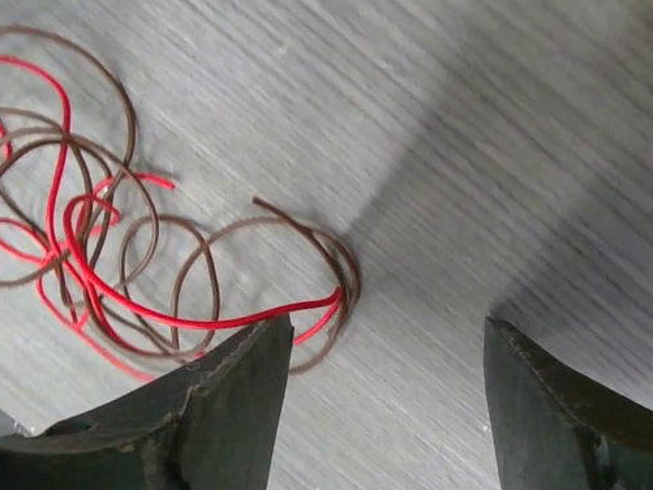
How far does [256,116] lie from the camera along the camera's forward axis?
0.153 m

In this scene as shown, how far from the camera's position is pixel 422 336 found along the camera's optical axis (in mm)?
160

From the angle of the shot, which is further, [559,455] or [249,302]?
[249,302]

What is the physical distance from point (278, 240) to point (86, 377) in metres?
0.141

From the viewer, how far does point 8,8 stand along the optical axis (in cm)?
17.7

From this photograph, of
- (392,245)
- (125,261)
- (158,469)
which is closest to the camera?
(158,469)

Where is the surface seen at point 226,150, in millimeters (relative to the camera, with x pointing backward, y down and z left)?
(-163, -26, 27)

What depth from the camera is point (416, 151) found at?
0.443 feet

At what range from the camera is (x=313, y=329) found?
176 millimetres

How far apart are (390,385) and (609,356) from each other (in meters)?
0.067

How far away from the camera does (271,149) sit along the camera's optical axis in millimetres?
155

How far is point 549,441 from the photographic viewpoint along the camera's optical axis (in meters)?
0.081

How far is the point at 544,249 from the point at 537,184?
0.017 m

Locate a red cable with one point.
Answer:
(205, 323)

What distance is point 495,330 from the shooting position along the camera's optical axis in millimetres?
127

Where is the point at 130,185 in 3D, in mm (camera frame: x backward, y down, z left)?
(-188, -19, 61)

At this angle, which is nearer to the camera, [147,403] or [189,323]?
[147,403]

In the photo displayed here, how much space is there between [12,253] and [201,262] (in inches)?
3.78
